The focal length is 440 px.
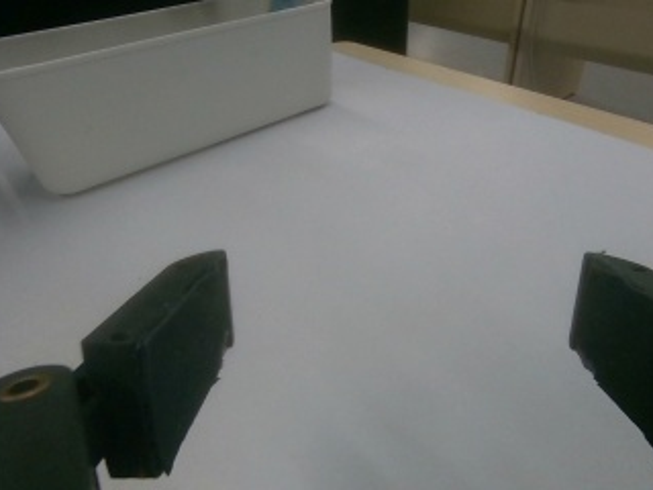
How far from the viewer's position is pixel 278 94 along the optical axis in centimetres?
40.5

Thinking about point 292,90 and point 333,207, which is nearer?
point 333,207

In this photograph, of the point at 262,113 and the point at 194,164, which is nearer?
the point at 194,164

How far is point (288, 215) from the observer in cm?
31.0

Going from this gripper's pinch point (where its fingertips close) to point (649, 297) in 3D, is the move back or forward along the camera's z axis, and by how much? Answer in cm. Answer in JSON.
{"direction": "back", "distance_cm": 4.0}

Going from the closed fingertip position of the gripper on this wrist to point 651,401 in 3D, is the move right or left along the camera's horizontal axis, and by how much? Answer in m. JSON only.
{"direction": "right", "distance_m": 0.038}

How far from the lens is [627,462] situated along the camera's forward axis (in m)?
0.162

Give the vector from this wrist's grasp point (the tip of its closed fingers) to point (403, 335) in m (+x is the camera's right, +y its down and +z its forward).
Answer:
(0.021, 0.037, 0.110)

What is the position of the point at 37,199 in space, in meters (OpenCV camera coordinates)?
(-0.221, -0.035, 0.355)

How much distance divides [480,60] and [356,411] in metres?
2.570

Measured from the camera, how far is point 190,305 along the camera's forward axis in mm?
79

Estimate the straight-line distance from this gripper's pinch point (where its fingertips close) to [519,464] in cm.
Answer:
11.2

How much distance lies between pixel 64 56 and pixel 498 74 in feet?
7.524

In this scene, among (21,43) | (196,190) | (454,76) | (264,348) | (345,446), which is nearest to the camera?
(345,446)

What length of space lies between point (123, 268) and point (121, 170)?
0.377 ft

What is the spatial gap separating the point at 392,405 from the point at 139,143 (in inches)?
11.22

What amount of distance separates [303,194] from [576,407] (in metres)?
0.219

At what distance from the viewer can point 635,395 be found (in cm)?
7.5

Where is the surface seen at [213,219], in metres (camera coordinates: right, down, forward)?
(-0.078, -0.018, 0.315)

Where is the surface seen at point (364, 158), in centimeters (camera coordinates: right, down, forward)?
(3.2, -7.1, 36.3)

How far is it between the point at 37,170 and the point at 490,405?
1.122ft

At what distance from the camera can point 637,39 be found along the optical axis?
1.323 m

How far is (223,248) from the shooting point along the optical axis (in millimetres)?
288

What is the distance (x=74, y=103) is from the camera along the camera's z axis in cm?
32.2

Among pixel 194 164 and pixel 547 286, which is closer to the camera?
pixel 547 286

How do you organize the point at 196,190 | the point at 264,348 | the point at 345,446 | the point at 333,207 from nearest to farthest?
the point at 345,446
the point at 264,348
the point at 333,207
the point at 196,190

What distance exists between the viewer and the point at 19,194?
0.363 m
